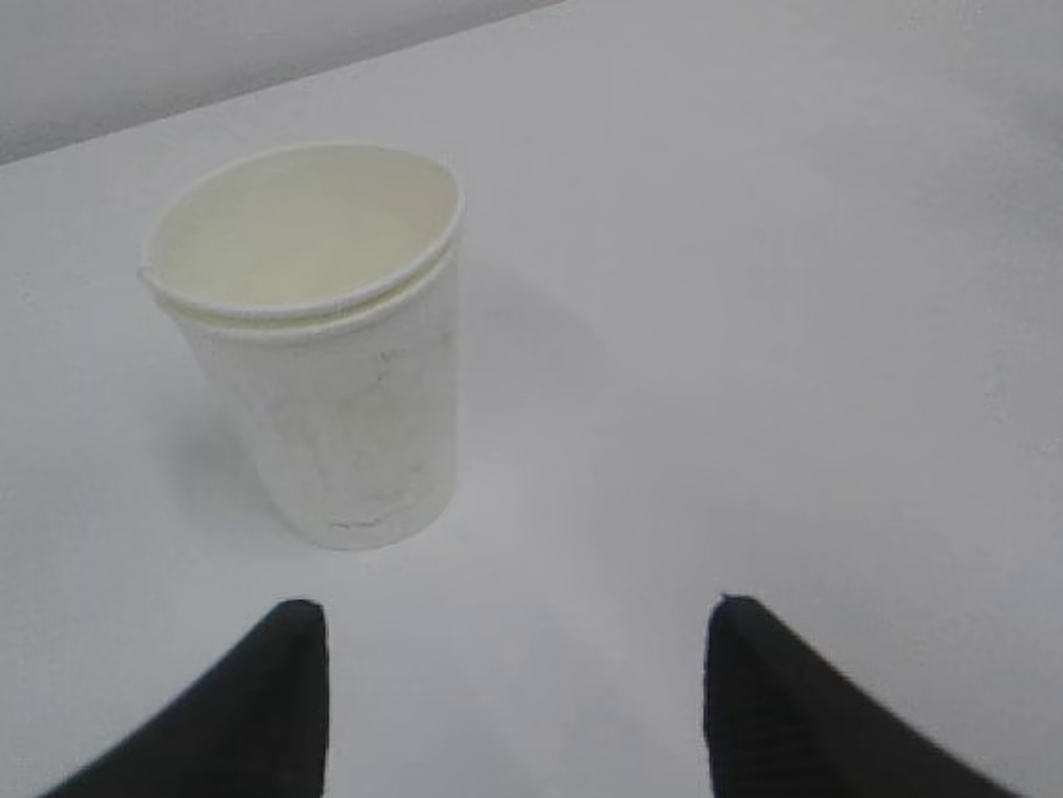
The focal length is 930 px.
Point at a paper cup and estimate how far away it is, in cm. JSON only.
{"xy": [320, 381], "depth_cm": 20.6}
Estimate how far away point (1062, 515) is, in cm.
25.0
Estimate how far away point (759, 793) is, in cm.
9.7
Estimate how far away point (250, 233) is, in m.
0.236
